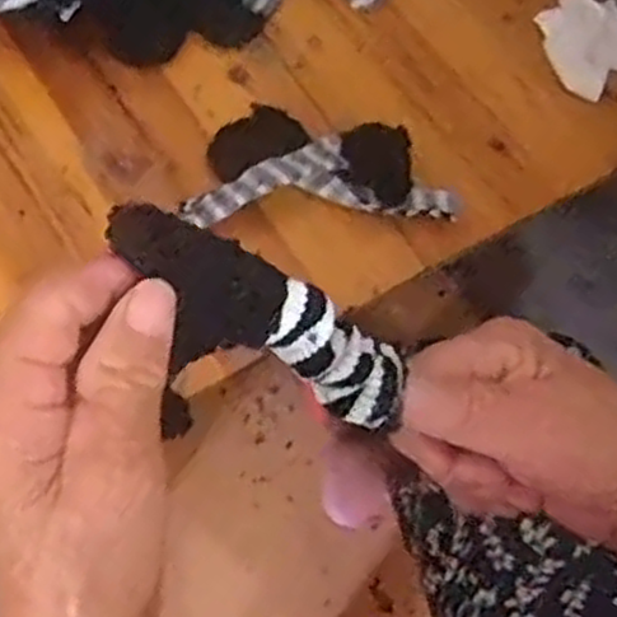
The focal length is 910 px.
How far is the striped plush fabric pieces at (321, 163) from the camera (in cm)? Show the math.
Edges: (177, 210), (456, 199)
Actual size: about 20.9 cm
Apparent size = sqrt((456 - 177)^2 + (210 - 199)^2) = 279 px
Distance = focal length * actual size / apparent size = 910 * 20.9 / 279 = 68.2 cm
